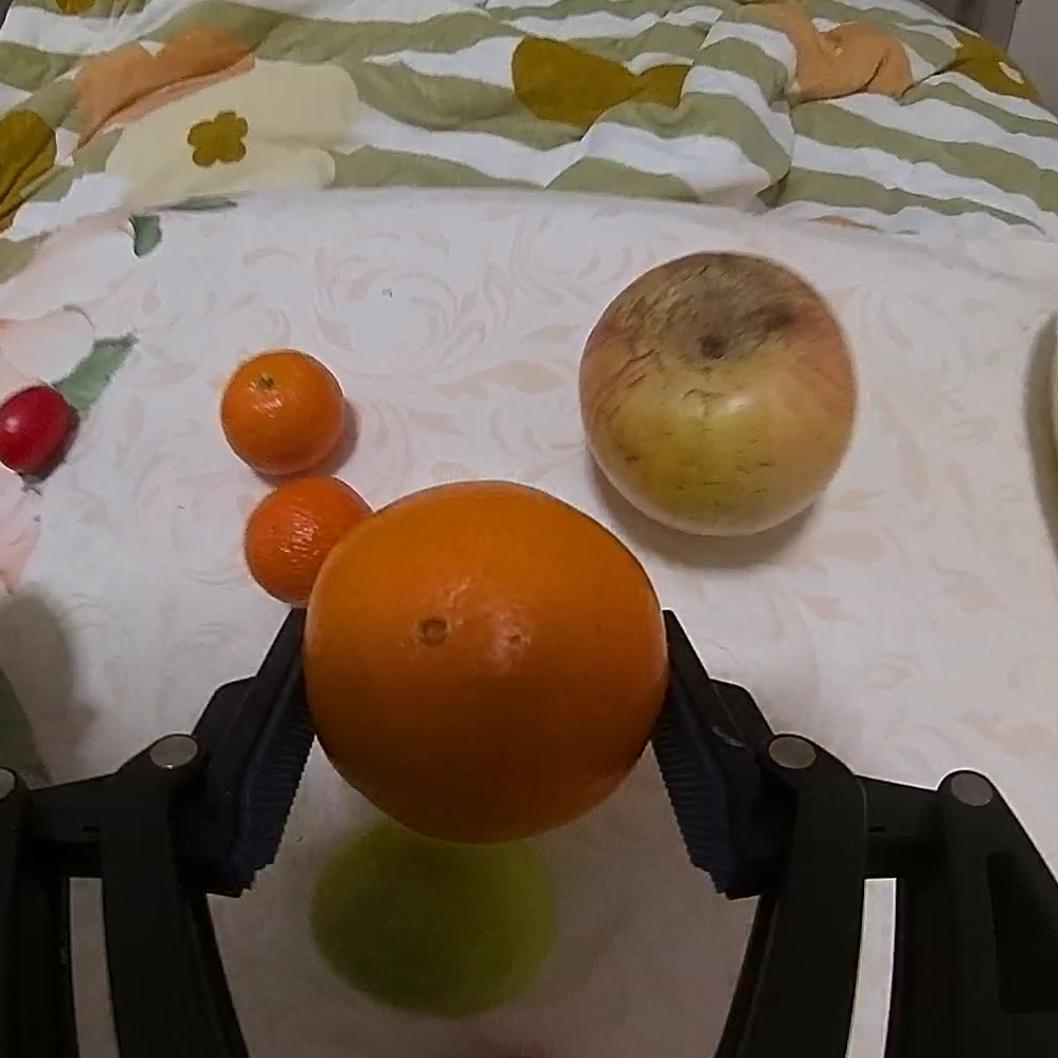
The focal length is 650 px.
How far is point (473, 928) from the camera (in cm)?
9.8
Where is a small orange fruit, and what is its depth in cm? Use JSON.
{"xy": [279, 411], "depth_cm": 17.5}
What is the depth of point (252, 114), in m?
0.554
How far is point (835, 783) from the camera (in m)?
0.064
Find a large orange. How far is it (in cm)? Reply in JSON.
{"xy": [485, 634], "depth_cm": 8.1}
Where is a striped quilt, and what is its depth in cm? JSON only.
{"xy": [462, 44], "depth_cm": 57.5}
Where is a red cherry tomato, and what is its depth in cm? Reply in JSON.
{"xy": [34, 420], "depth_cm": 19.6}
